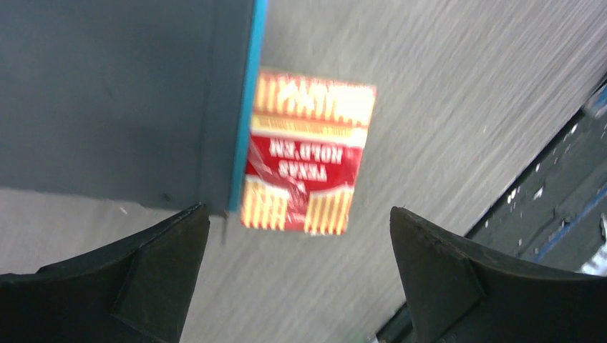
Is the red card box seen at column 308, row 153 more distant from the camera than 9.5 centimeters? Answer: Yes
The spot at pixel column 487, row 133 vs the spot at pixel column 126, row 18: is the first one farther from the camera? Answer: Yes
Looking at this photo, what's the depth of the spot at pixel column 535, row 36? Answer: 18.3 centimeters
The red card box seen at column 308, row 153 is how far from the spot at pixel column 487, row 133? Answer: 12.4 centimeters
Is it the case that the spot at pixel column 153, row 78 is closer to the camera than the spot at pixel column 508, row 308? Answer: No
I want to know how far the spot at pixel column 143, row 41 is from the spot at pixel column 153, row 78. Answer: 1.5 centimeters
